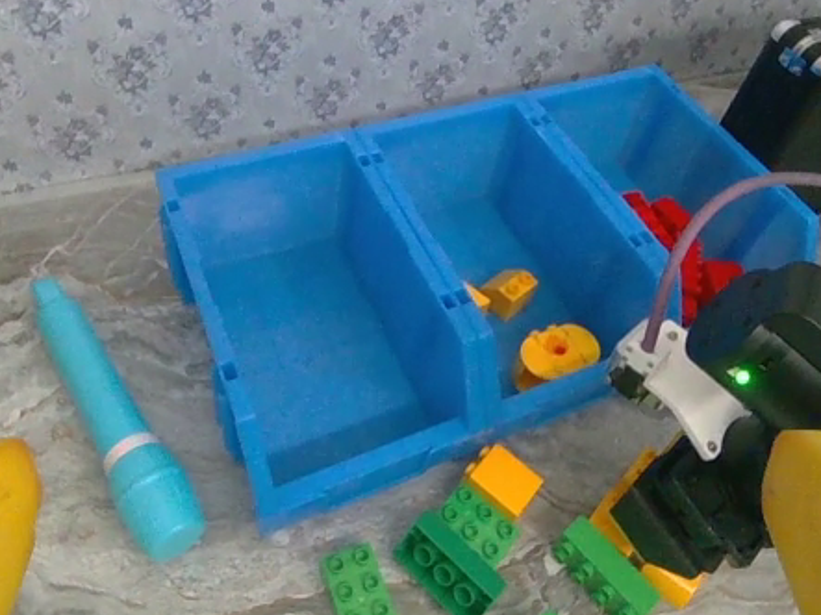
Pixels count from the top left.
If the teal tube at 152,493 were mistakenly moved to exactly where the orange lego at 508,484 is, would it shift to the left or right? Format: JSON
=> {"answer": "right"}
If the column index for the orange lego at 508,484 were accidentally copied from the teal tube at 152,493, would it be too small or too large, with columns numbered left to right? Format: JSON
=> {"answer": "too small"}
